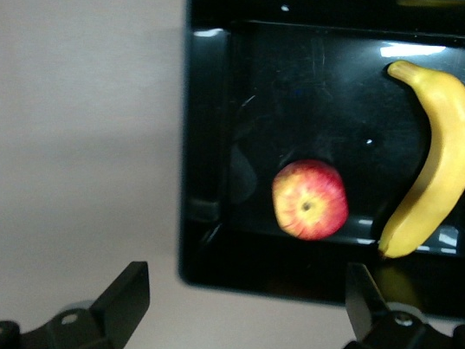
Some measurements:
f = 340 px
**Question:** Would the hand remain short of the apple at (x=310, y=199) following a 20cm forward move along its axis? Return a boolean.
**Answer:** false

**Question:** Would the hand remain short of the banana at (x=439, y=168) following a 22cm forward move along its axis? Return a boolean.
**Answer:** false

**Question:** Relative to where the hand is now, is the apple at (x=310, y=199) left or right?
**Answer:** right

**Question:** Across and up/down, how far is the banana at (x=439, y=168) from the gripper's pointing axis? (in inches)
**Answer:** 6.5 right, then 1.5 up

